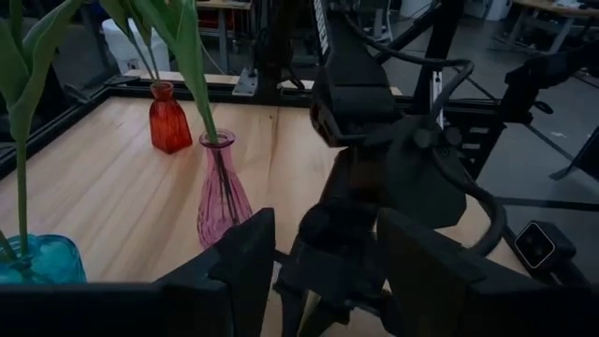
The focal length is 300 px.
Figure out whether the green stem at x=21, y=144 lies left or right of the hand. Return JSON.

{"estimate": "left"}

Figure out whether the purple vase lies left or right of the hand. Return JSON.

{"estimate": "left"}

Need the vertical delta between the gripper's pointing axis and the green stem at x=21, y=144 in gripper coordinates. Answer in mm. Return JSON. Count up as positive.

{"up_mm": 5}

